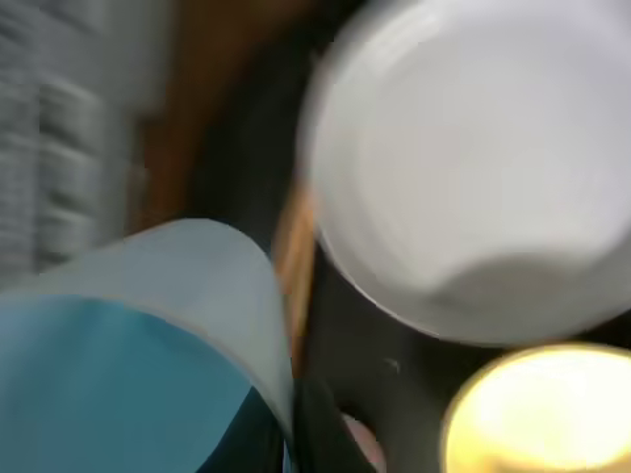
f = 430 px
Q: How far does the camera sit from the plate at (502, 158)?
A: 22.9 centimeters
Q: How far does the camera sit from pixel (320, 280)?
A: 27.3 centimeters
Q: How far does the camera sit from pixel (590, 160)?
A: 21.6 centimeters
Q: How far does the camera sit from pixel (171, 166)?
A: 30.8 centimeters
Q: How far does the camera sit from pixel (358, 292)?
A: 26.5 centimeters
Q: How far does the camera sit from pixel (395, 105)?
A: 24.4 centimeters
